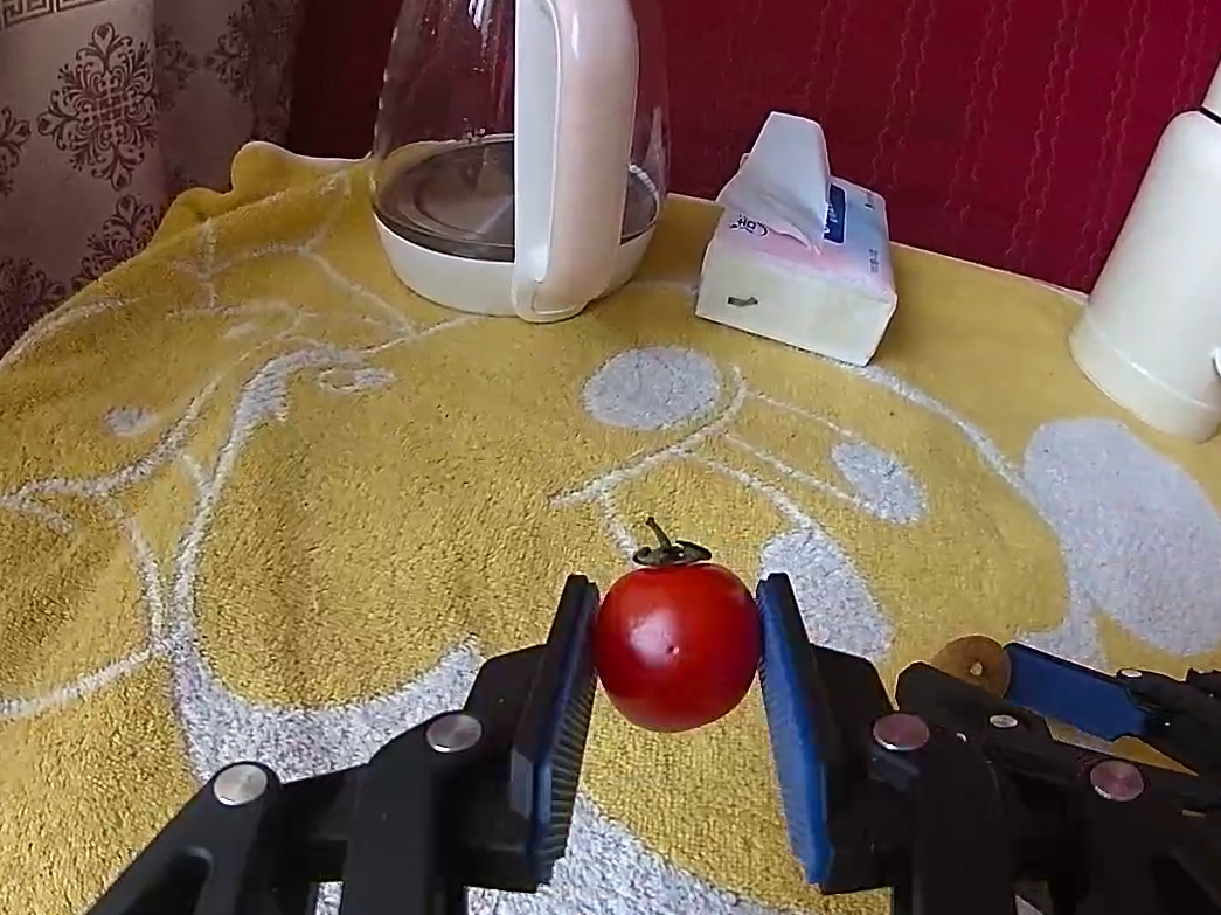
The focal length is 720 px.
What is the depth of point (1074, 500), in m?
0.291
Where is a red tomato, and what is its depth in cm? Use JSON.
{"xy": [679, 662], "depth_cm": 10.6}
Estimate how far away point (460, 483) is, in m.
0.234
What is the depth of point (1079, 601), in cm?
24.5
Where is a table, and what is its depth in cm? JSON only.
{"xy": [241, 531], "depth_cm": 19.5}
